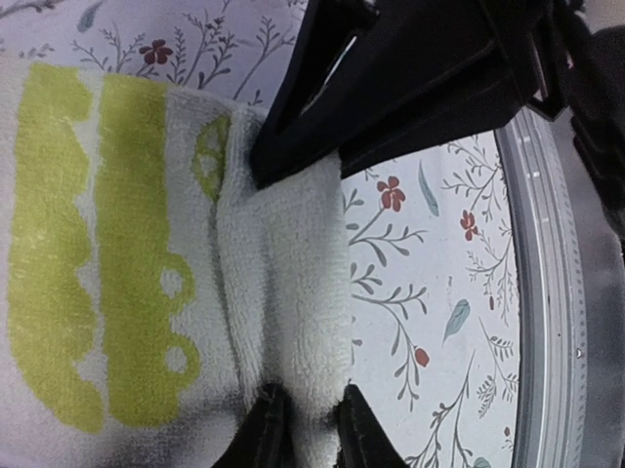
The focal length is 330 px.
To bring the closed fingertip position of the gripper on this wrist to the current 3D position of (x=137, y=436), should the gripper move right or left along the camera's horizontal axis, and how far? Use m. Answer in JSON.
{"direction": "left", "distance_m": 0.048}

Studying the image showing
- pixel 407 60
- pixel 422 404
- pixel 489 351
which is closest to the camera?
pixel 407 60

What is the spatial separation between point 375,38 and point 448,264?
0.129 metres

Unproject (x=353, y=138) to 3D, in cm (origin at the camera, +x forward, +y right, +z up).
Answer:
(9.3, 1.2, 2.6)

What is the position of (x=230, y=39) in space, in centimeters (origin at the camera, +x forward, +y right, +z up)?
(13.3, -3.6, 8.7)

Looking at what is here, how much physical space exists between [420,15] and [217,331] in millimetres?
94

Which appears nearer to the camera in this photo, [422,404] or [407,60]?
[407,60]

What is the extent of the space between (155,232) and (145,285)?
0.015 metres

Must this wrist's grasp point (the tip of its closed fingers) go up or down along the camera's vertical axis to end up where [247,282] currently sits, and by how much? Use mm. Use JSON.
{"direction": "up", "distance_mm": 37}

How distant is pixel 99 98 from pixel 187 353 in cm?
8.2

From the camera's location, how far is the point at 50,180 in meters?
0.074

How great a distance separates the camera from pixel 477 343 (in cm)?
16.0

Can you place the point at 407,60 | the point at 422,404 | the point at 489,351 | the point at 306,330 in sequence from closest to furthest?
1. the point at 407,60
2. the point at 306,330
3. the point at 422,404
4. the point at 489,351

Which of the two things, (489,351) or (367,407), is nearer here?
(367,407)

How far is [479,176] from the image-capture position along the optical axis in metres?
0.203

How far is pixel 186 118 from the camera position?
0.326 ft

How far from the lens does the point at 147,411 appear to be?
75 millimetres

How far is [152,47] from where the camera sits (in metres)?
0.113

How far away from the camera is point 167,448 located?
7.4 centimetres

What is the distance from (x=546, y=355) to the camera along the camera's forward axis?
0.665 feet

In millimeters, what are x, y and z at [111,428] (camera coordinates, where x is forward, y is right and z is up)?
(68, -53, -54)

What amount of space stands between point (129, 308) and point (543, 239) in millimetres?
296

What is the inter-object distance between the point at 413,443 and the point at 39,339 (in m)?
0.148

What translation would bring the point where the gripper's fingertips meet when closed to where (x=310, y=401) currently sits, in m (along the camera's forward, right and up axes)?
(-0.014, 0.000, 0.006)

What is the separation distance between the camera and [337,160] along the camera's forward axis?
0.313 feet

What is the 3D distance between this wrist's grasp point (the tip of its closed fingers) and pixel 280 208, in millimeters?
59

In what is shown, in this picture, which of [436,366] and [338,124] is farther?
[436,366]
